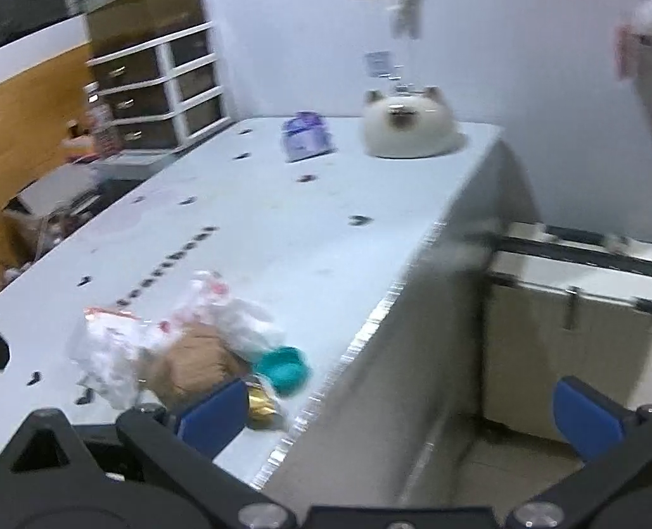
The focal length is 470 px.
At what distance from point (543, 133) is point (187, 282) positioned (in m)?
0.71

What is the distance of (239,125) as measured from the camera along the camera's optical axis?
3.928ft

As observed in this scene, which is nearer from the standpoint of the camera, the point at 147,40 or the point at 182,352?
the point at 182,352

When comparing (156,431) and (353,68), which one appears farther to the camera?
(353,68)

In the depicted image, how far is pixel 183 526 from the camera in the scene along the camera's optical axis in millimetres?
53

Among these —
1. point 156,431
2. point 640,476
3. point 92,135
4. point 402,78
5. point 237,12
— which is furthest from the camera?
point 92,135

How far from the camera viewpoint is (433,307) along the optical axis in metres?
0.65

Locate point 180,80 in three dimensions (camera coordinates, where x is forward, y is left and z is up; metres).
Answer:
(1.079, 0.377, 0.452)

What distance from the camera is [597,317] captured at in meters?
0.74

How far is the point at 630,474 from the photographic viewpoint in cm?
5.7

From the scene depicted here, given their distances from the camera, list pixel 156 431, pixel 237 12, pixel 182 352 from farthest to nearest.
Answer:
pixel 237 12 > pixel 182 352 > pixel 156 431

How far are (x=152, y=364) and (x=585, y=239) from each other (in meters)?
0.82

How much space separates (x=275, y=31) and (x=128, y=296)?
29.42 inches

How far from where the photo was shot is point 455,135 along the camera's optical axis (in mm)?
808

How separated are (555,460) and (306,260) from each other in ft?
2.85

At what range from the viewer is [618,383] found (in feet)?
2.61

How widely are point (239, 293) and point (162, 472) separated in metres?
0.52

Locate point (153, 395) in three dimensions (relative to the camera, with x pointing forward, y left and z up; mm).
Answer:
(471, 189, -138)

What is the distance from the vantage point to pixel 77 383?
0.51 metres

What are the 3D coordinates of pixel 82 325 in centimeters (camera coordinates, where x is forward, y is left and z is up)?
(50.7, 29.4, -7.1)

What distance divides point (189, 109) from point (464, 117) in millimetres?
680

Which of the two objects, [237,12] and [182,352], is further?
[237,12]

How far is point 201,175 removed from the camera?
96.1cm
